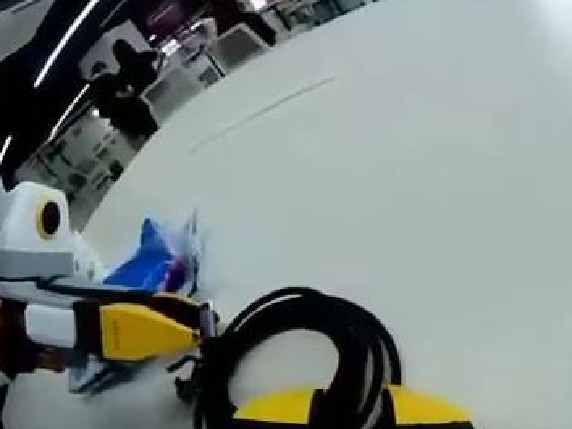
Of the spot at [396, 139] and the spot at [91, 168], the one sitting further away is the spot at [91, 168].
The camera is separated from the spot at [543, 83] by 0.209 metres.
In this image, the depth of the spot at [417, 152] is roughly 0.235 metres.
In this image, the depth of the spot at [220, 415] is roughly 0.159 metres.
